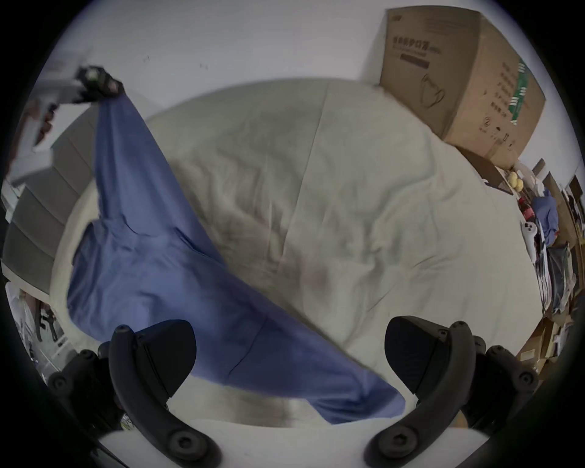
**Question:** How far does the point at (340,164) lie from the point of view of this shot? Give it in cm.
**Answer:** Maybe 30 cm.

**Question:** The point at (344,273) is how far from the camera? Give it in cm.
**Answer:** That's 21 cm.

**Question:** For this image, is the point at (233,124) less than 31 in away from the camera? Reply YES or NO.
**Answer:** YES

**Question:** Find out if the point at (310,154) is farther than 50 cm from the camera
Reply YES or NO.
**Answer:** NO

